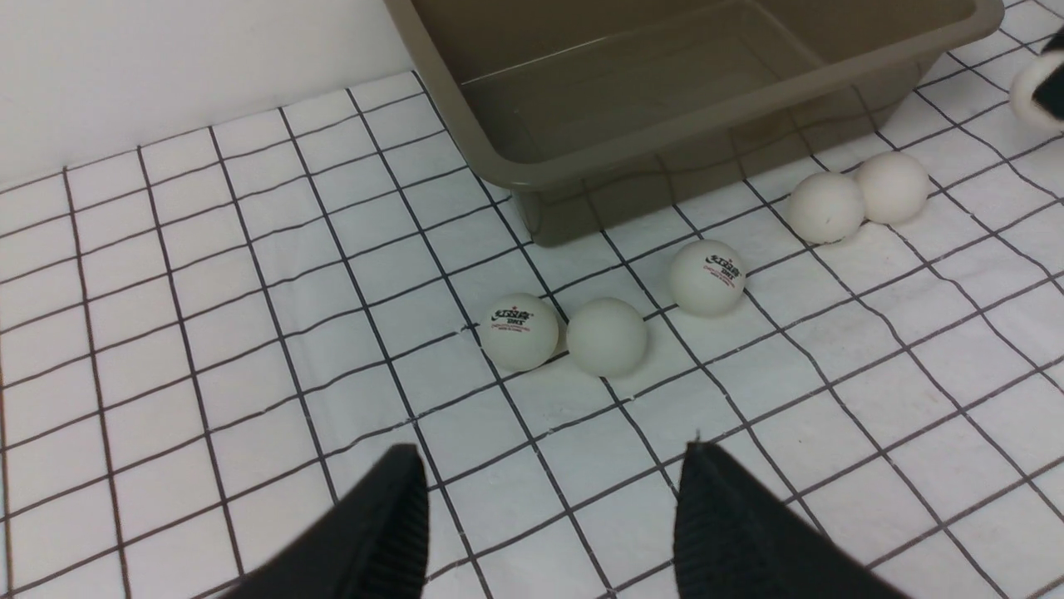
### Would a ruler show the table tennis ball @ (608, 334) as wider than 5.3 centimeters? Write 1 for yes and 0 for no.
0

